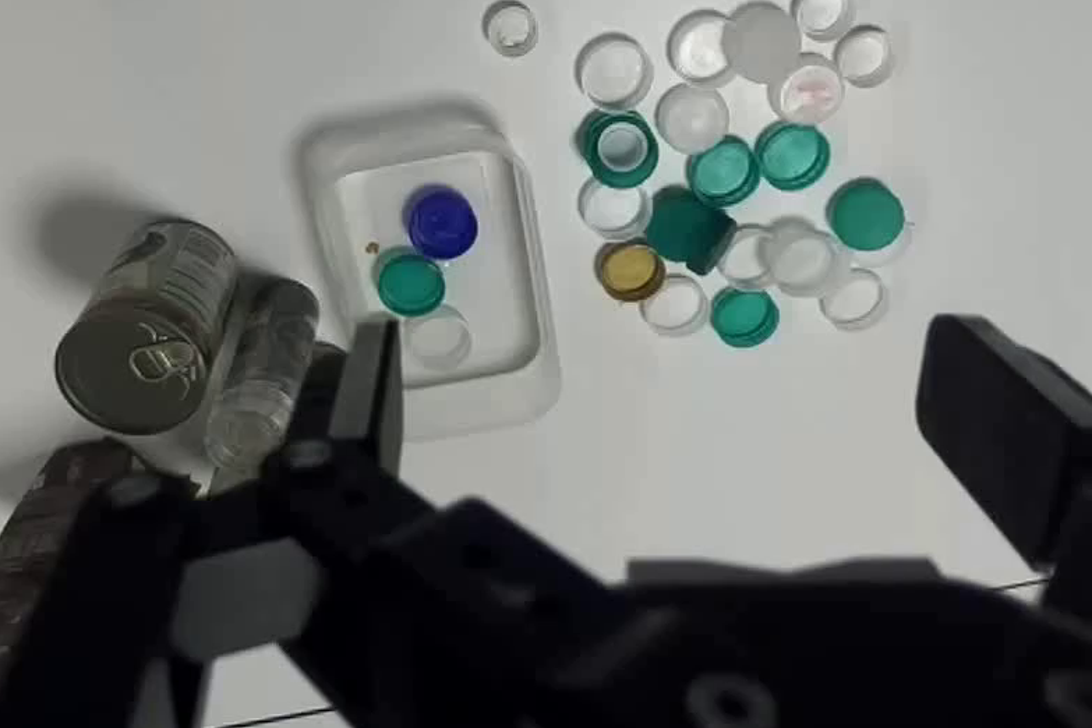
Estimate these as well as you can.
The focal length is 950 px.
<question>From the viewpoint of someone standing in front of the camera but facing away from the lens, on which side, right or left, does the gold cap at <631, 269> sit relative to the green cap at <410, 285>?
1: left
2: right</question>
<answer>2: right</answer>
<question>If a robot misplaced the green cap at <410, 285> onto the gold cap at <631, 269>'s location, which direction in the image fixes it, right or left?
1: left
2: right</question>
<answer>1: left</answer>
